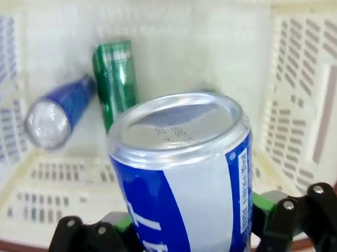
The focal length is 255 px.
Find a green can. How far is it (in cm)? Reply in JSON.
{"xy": [115, 81], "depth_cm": 29.9}
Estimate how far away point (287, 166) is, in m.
0.30
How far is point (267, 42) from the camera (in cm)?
34.7
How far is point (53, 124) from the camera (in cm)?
22.4
